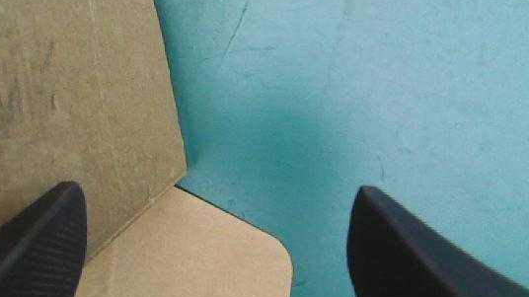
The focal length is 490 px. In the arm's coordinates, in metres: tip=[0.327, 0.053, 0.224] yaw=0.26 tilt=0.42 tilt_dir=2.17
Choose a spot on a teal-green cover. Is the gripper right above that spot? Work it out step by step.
Teal-green cover: at (341, 25)
Spot straight below the gripper: (251, 158)
Gap right in the image ≈ 0.047 m
Gap up in the image ≈ 0.072 m
Image right, in the arm's axes = (cos(yaw), sin(yaw)) = (cos(0.26), sin(0.26)) = (0.966, 0.257)
Image up, in the arm's axes = (-sin(yaw), cos(yaw)) = (-0.257, 0.966)
Move = gap right × image right + gap up × image up = 0.047 × (0.966, 0.257) + 0.072 × (-0.257, 0.966) = (0.027, 0.082) m
Target = tip + move = (0.327, 0.053) + (0.027, 0.082) = (0.354, 0.135) m
Length of the move = √(0.027² + 0.082²) = 0.086 m
Lined up (within 0.02 m)? 0.086 ≥ 0.02, so no
